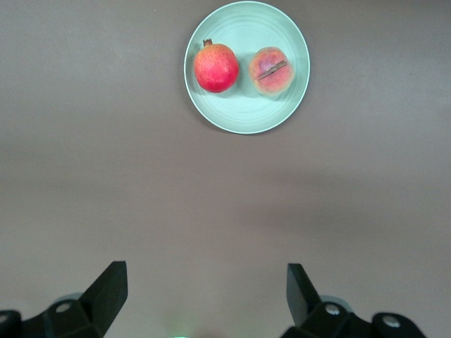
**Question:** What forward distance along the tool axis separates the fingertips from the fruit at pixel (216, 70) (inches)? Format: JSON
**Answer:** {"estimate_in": 12.1}

